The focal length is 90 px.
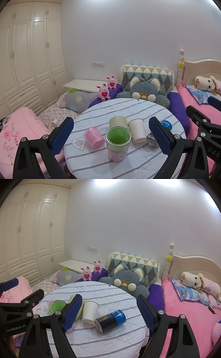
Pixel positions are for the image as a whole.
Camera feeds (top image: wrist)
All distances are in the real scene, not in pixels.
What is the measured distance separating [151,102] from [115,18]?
4.126 feet

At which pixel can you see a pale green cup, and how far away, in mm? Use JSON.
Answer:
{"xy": [118, 122], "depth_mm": 329}

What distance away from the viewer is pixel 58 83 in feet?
5.931

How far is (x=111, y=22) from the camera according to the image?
1092 mm

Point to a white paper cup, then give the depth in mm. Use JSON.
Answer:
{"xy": [137, 132], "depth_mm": 297}

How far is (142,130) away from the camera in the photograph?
0.302 m

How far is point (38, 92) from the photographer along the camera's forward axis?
1.367 metres

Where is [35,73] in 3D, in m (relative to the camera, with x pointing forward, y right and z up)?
(1.249, -1.405, 0.308)

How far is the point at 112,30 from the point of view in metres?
1.156

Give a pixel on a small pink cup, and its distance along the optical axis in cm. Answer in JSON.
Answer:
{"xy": [94, 137], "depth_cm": 28.6}

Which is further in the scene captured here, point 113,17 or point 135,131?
point 113,17

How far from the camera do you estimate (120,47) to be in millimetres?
1229

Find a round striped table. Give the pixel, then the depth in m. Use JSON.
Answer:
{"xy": [127, 168], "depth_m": 0.209}

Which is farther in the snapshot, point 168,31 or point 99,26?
point 99,26

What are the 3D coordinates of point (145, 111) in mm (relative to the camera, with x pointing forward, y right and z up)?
(466, 195, -124)

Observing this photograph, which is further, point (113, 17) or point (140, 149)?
point (113, 17)

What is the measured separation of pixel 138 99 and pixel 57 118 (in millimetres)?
1043

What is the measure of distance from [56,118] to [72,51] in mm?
1323

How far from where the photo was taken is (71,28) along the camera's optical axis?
4.590 feet

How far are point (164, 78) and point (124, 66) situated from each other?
56.3 centimetres

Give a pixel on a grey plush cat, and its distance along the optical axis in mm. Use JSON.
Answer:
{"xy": [143, 92], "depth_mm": 960}

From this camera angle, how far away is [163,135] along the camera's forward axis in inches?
2.70
